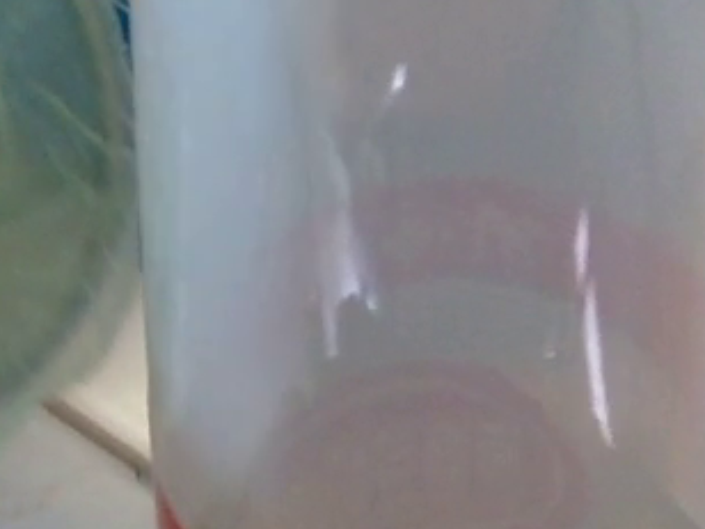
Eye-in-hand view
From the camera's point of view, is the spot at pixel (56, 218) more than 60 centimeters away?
No
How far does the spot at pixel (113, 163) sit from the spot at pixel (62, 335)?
6.1 centimeters
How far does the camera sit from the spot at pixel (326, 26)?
10.8 centimeters
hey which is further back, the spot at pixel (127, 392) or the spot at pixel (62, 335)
The spot at pixel (127, 392)
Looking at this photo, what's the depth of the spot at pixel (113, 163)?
28.2 centimeters
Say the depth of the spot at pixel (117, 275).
26.7 centimeters
